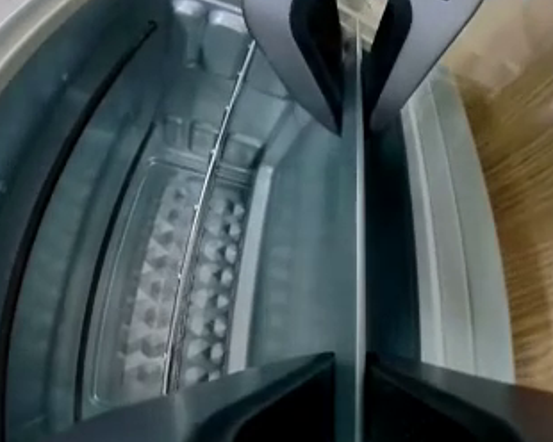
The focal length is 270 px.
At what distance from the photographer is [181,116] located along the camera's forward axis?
28.0 cm

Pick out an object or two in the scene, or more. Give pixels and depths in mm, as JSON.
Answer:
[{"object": "baking tray", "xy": [359, 268], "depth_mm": 103}]

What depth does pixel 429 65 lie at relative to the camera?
8.9 centimetres

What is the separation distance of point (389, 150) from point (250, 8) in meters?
0.113

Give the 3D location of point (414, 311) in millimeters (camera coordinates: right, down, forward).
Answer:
(72, 49, 127)

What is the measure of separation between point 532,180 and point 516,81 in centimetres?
7.0

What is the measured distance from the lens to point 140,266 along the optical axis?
0.293 metres

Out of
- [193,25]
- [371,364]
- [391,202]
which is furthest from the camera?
[193,25]

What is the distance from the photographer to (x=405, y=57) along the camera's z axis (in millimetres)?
89

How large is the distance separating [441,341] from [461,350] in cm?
1.1

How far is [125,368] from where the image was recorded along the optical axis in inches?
9.90

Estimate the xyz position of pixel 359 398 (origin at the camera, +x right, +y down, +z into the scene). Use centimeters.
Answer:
(2.8, 6.7, 8.6)

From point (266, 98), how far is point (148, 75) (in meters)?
0.111

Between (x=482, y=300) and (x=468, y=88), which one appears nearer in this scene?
(x=482, y=300)

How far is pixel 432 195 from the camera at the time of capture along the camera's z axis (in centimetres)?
12.9

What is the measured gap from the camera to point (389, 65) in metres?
0.094

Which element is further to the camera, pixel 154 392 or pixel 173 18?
pixel 154 392

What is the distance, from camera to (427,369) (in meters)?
0.072
